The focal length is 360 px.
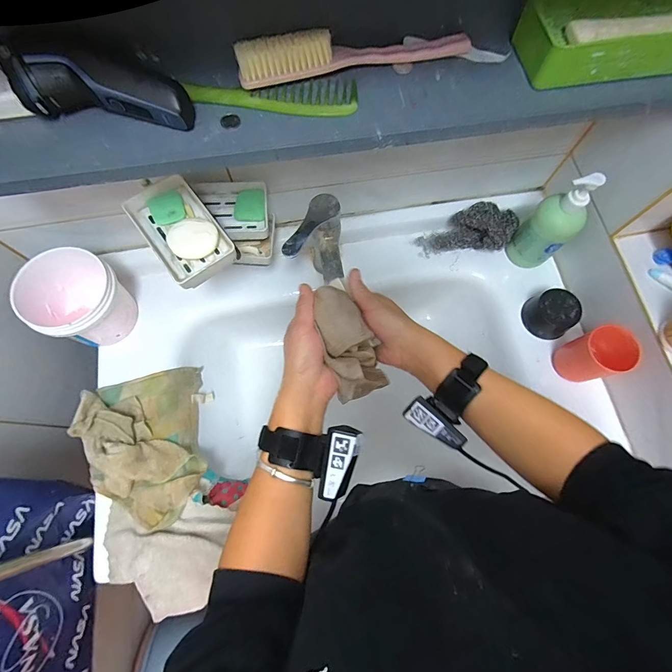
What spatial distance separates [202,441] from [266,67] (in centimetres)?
53.0

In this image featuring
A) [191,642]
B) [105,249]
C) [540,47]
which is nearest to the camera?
[191,642]

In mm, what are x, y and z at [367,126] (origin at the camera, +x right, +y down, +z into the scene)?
(30, -197, 336)

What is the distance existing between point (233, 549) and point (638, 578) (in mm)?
288

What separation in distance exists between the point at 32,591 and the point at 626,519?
607 mm

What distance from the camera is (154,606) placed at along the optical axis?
49.3cm

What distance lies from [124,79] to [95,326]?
36.7cm

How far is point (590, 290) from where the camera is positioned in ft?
1.917

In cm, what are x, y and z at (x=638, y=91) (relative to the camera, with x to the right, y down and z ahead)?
(30.1, -24.4, 35.6)

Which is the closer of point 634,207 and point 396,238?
point 634,207

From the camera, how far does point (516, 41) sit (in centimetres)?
36.3

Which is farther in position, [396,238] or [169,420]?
[396,238]

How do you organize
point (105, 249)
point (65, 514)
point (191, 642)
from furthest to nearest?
point (105, 249) > point (65, 514) > point (191, 642)

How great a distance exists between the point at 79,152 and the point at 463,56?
38.2cm

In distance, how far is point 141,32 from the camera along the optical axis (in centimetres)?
33.1

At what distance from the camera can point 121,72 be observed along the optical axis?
29.4 centimetres

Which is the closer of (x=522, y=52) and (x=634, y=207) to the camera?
(x=522, y=52)

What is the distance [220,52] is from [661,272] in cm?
62.6

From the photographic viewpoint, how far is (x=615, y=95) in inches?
13.94

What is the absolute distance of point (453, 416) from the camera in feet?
1.267

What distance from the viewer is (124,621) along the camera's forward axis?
704 mm

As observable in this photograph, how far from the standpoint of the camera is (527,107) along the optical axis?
1.145 feet

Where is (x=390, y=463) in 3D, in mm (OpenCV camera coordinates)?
(99, 232, 652)
